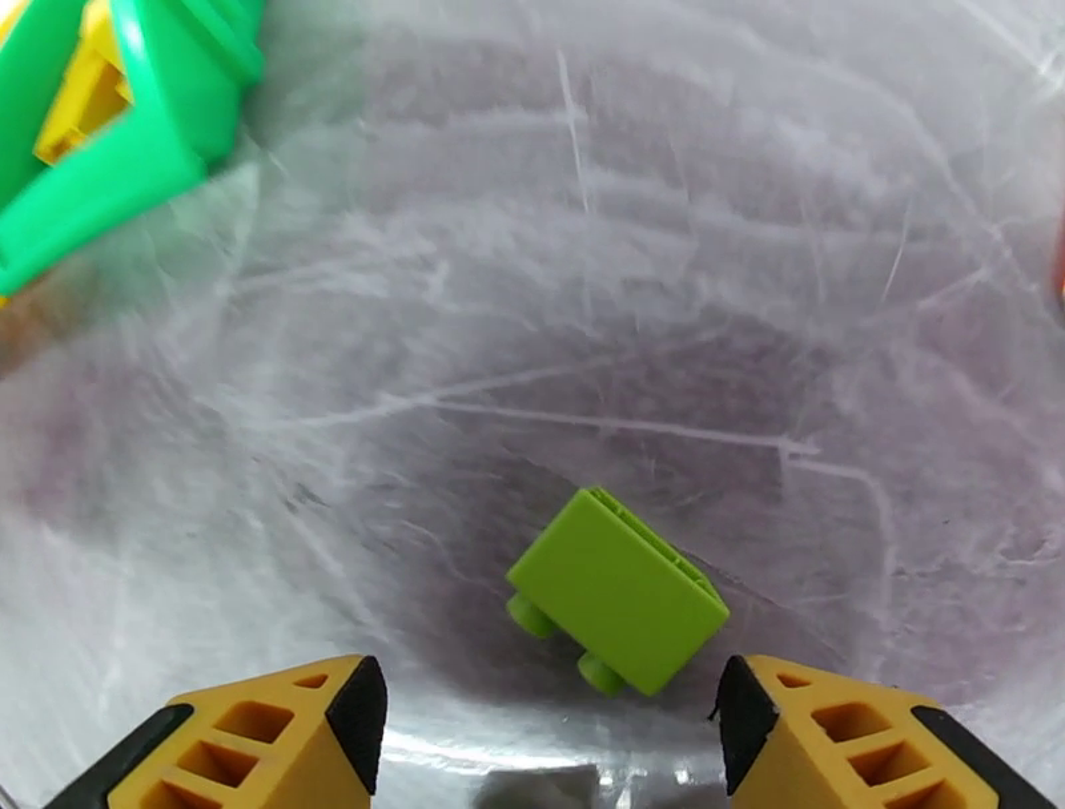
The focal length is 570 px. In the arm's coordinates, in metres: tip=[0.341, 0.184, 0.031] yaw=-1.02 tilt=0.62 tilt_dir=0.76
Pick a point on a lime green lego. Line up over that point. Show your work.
Lime green lego: pixel (601, 579)
Where the gripper would land: (572, 650)
Gap right in the picture ≈ 0.007 m
Gap up in the picture ≈ 0.021 m
Picture right, in the arm's axes = (cos(yaw), sin(yaw)) = (cos(-1.02), sin(-1.02)) = (0.523, -0.852)
Picture up, in the arm's axes = (-sin(yaw), cos(yaw)) = (0.852, 0.523)
Move = gap right · picture right + gap up · picture up = 0.007 · (0.523, -0.852) + 0.021 · (0.852, 0.523) = (0.022, 0.005) m
New position = tip + move = (0.341, 0.184) + (0.022, 0.005) = (0.363, 0.189) m
Length of the move = √(0.022² + 0.005²) = 0.023 m
Lined up already (within 0.02 m)? 0.023 ≥ 0.02, so no
